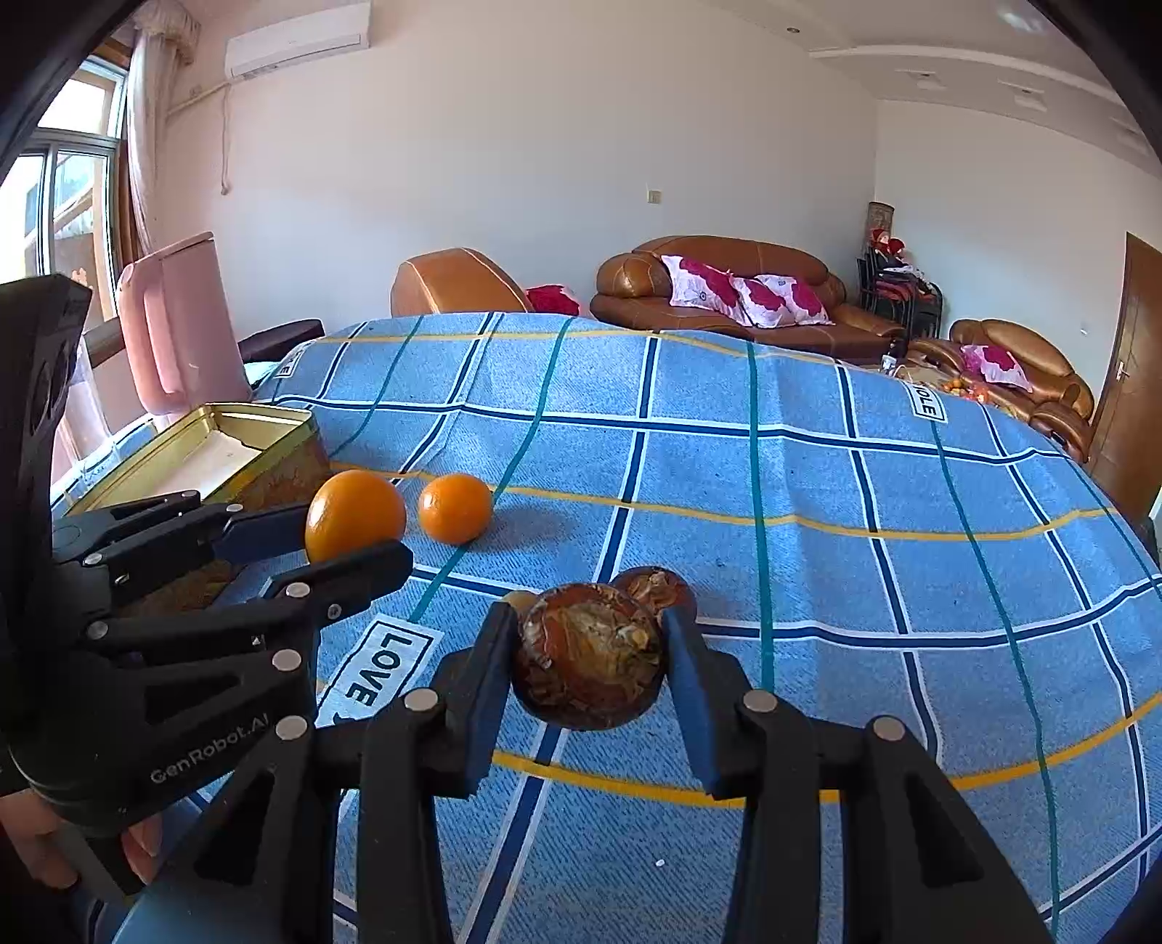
- Using screen coordinates where y increases downward, is the dy needed to move a cursor from the dark brown-red fruit near (590, 653) to the partly hidden orange fruit near (356, 509) positive or negative?
= negative
- Sliding the partly hidden orange fruit near (356, 509) straight sideways in the image until it meets the dark brown-red fruit near (590, 653), which direction would it travel: right or left?
= right
- A horizontal scan of the image sees the partly hidden orange fruit near (356, 509) before the dark brown-red fruit near (590, 653). At which edge, right or left, does the scan finish?
= right
- With y measured upward from the image's bottom edge, which of the partly hidden orange fruit near (356, 509) or the dark brown-red fruit near (590, 653) comes first when sorting by y ascending?
= the dark brown-red fruit
